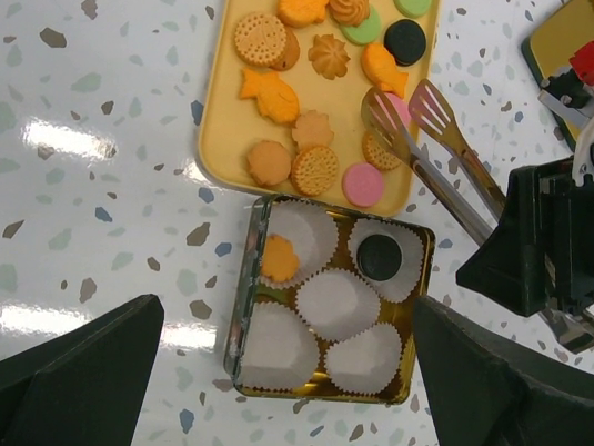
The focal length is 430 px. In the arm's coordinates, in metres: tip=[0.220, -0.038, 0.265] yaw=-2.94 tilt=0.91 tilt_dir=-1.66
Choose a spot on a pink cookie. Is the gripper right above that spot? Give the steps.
Pink cookie: at (362, 182)
Where the gripper would land: (196, 260)
Error right in the image ≈ 0.160 m
Error up in the image ≈ 0.075 m
Image right, in the arm's axes = (cos(yaw), sin(yaw)) = (cos(-2.94), sin(-2.94)) = (-0.980, -0.200)
Image up, in the arm's axes = (-sin(yaw), cos(yaw)) = (0.200, -0.980)
Move = error right × image right + error up × image up = 0.160 × (-0.980, -0.200) + 0.075 × (0.200, -0.980) = (-0.142, -0.105) m
Goal = tip + move = (0.220, -0.038) + (-0.142, -0.105) = (0.078, -0.143) m
Distance to move = √((-0.142)² + (-0.105)²) = 0.177 m
Lined up (within 0.02 m)? 0.177 ≥ 0.02, so no
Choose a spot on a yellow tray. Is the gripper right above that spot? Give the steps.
Yellow tray: at (233, 126)
Where the gripper would land: (196, 260)
Error right in the image ≈ 0.031 m
Error up in the image ≈ 0.121 m
Image right, in the arm's axes = (cos(yaw), sin(yaw)) = (cos(-2.94), sin(-2.94)) = (-0.980, -0.200)
Image up, in the arm's axes = (-sin(yaw), cos(yaw)) = (0.200, -0.980)
Move = error right × image right + error up × image up = 0.031 × (-0.980, -0.200) + 0.121 × (0.200, -0.980) = (-0.006, -0.125) m
Goal = tip + move = (0.220, -0.038) + (-0.006, -0.125) = (0.214, -0.163) m
Distance to move = √((-0.006)² + (-0.125)²) = 0.125 m
Lined up (within 0.02 m)? 0.125 ≥ 0.02, so no
